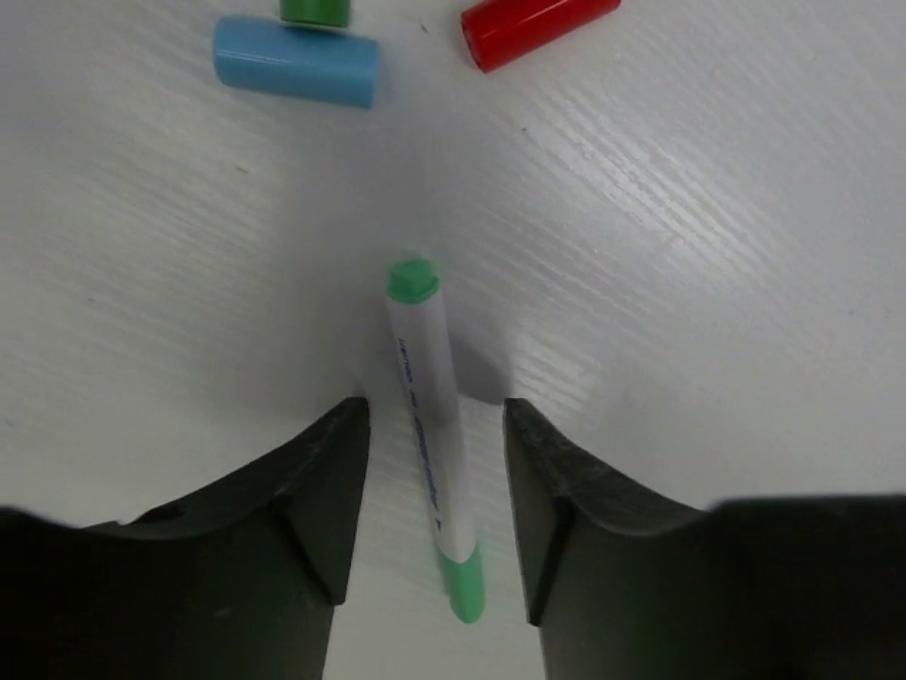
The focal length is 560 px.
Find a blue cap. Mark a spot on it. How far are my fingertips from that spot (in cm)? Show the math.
Where the fingertips would meet: at (435, 408), depth ≈ 14.9 cm
Blue cap: at (296, 60), depth ≈ 10.3 cm
Forward = object depth − fingertip depth = 10.3 − 14.9 = -4.6 cm
Right of the fingertips ≈ -2.4 cm
Down from the fingertips ≈ -7.0 cm
Total distance = √(forward² + right² + down²) = √((-4.6)² + (-2.4)² + (-7.0)²) = 8.7 cm
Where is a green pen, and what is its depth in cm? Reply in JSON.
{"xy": [428, 439], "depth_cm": 15.1}
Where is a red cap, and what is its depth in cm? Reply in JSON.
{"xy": [538, 27], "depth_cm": 10.6}
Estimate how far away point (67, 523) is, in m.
0.155
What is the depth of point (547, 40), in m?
0.110
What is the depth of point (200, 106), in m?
0.112
